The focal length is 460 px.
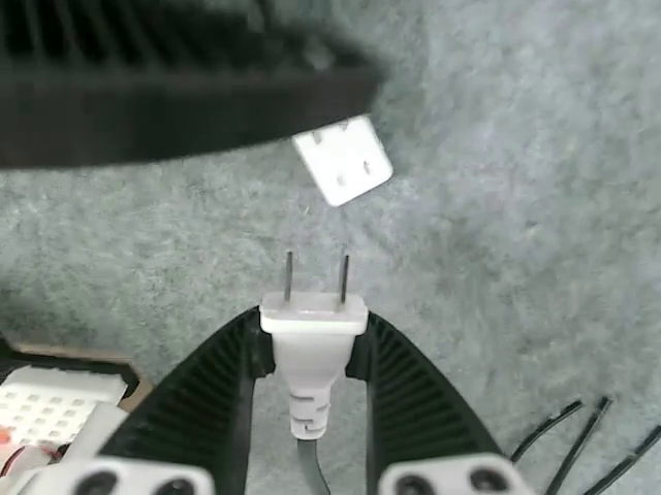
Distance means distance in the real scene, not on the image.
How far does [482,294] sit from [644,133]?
0.104m

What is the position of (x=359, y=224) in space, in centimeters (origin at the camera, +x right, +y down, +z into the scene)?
(1.0, -1.1, 22.3)

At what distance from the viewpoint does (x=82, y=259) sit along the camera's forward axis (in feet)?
0.733

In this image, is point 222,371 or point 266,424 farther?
point 266,424

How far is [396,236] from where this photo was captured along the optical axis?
0.226 m

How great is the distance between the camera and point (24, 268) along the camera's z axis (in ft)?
0.735

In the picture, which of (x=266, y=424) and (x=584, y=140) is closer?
(x=584, y=140)

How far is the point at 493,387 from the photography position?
10.44 inches

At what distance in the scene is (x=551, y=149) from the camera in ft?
0.698

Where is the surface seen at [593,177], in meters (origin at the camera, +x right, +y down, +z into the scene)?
(0.119, -0.033, 0.219)

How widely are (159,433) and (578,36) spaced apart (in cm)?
21.1

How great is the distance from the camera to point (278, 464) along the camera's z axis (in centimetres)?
27.8

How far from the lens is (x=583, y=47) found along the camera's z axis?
0.646 ft

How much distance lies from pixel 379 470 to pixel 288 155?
15.5 cm

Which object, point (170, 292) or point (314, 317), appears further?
point (170, 292)

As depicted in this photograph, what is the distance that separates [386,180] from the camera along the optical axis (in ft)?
0.707

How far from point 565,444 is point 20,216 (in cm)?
32.2
